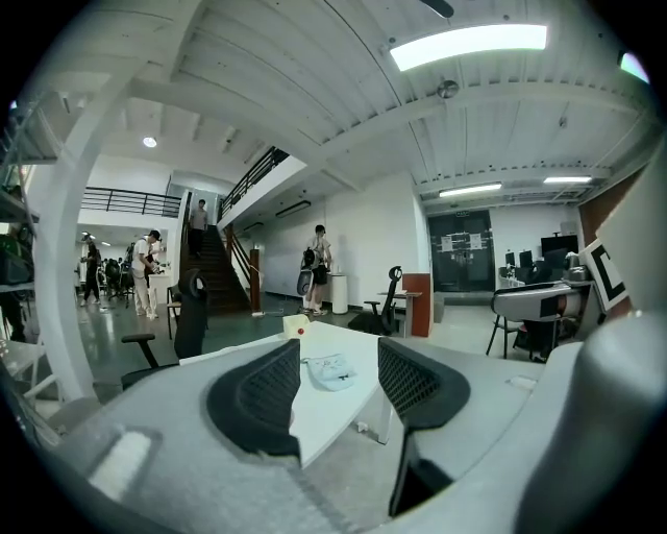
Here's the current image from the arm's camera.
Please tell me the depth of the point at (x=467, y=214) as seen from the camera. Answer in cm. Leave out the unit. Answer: 342.4
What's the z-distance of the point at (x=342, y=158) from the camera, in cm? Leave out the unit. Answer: 223.8
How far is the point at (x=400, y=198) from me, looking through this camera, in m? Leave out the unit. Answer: 2.537
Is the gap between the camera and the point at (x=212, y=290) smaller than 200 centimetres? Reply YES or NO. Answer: NO
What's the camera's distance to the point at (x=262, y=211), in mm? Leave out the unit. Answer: 4021
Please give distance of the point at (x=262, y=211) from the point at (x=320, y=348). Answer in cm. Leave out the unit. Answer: 429.8
